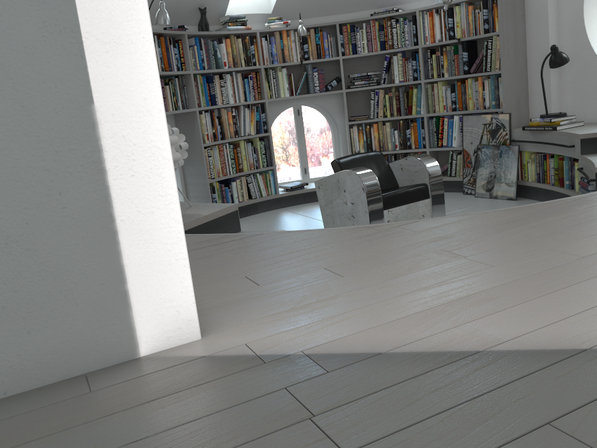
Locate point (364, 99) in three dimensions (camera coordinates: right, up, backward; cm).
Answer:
(80, 152, -688)

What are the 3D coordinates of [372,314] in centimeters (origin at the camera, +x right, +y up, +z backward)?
(20, -24, -153)

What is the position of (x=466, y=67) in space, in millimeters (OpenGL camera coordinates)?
(1790, 1665, -5998)

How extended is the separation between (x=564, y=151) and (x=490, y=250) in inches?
141

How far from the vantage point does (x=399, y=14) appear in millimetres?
6247

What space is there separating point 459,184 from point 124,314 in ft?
18.0

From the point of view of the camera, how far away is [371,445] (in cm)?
98

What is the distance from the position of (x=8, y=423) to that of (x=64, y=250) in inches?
14.9

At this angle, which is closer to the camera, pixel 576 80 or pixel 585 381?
pixel 585 381

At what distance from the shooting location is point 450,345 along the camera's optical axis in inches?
51.2

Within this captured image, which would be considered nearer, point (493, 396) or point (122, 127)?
point (493, 396)

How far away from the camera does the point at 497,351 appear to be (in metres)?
1.25

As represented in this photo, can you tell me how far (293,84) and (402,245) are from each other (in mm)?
4759

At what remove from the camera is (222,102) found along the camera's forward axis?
20.3 ft

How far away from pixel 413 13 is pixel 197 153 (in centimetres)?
291

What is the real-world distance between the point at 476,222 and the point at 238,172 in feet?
14.2

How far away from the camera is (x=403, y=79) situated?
6.48 m

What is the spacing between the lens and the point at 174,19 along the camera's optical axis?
19.3 feet

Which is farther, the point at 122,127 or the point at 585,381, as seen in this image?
the point at 122,127

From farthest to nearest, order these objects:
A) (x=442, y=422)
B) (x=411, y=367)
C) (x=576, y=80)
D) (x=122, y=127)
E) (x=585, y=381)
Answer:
(x=576, y=80) → (x=122, y=127) → (x=411, y=367) → (x=585, y=381) → (x=442, y=422)

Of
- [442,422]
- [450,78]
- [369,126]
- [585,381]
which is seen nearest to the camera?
[442,422]

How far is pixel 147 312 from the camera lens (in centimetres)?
142

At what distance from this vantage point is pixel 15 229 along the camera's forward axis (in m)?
1.26
